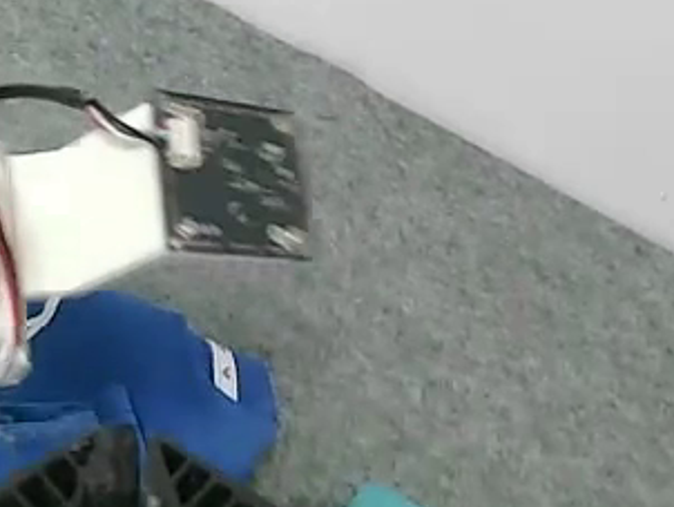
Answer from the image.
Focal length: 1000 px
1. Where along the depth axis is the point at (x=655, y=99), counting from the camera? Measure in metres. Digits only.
0.569
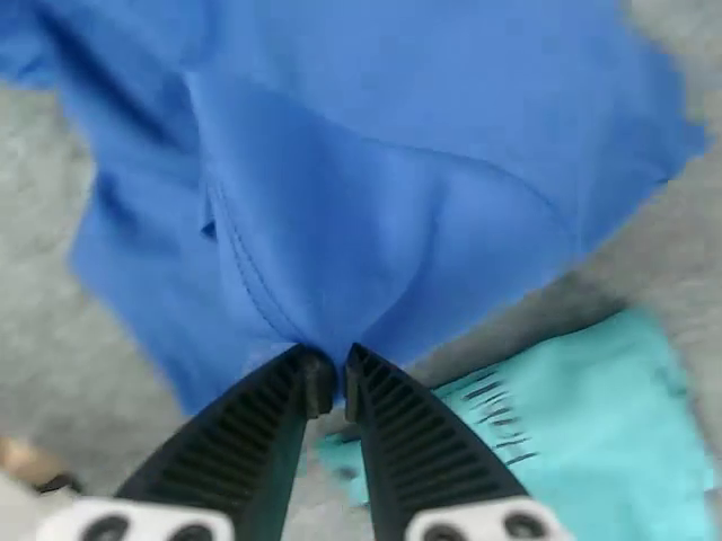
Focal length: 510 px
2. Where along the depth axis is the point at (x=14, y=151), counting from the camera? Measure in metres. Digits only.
0.198
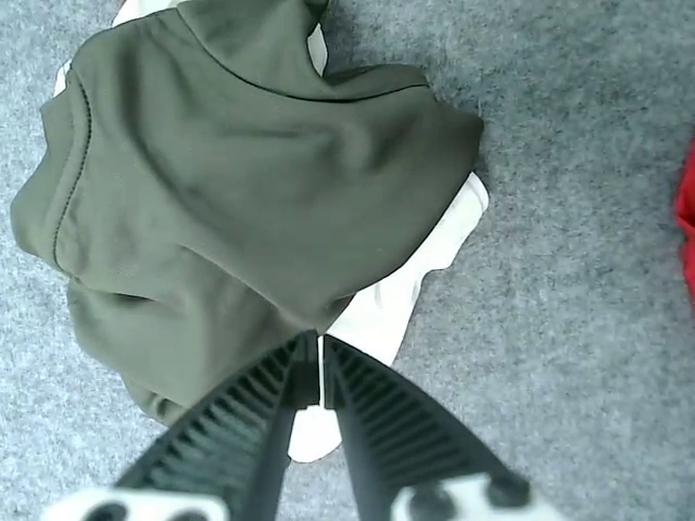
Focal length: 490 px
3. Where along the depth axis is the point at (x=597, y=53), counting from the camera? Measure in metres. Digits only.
0.218
